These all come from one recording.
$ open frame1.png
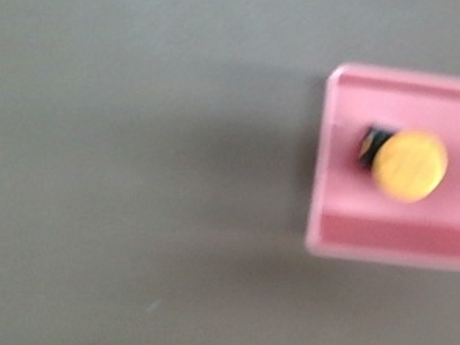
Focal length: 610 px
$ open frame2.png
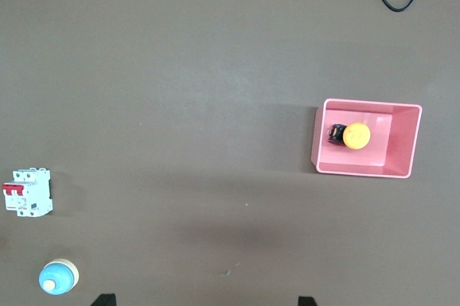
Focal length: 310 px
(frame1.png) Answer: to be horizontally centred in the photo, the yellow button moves left.
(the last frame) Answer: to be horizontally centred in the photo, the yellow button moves left.
